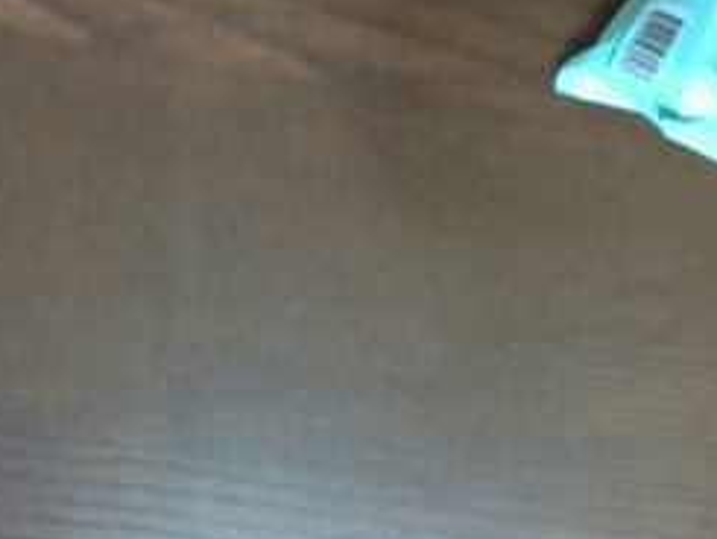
Measured in 3D, the distance from the surface at (168, 156) to the surface at (659, 417) is nineteen centimetres.
From the look of it, the surface at (7, 19) is thirty-four centimetres from the camera.
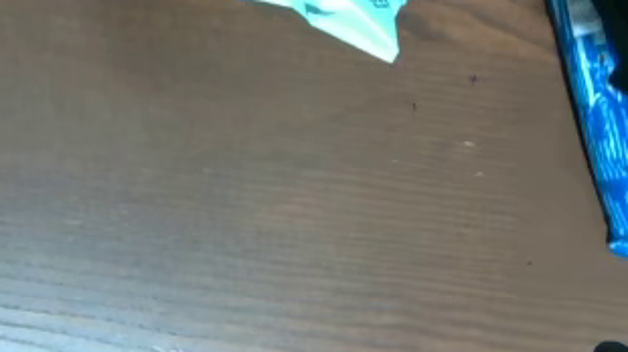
Measured in 3D, the distance from the surface at (600, 65) to the surface at (568, 247) is ten centimetres.
From the look of it, the surface at (533, 100) is thirty-eight centimetres from the camera.
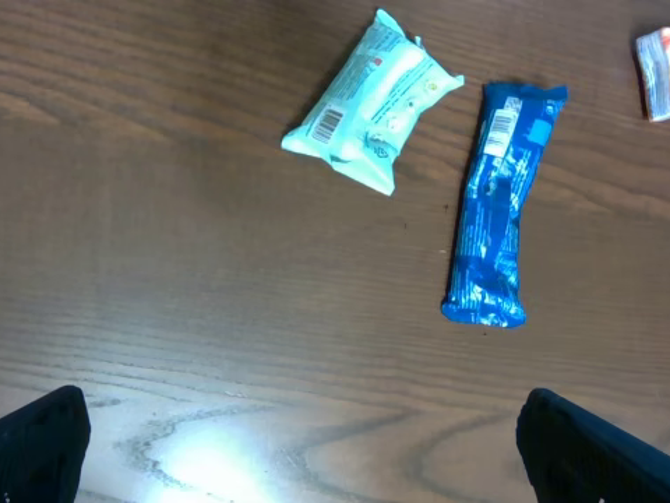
Measured in 3D, the distance from the surface at (307, 368) to the surface at (602, 182) is thirty centimetres.
From the look of it, the surface at (624, 302) is forty-two centimetres from the camera.
